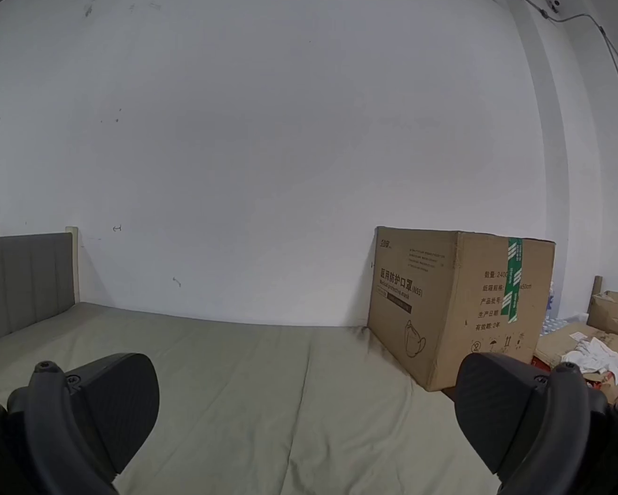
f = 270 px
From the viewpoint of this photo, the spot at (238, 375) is 744 mm away.
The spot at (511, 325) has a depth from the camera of 722 mm.
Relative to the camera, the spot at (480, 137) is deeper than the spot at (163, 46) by 289 mm.
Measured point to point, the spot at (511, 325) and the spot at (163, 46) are 2007 mm apart.
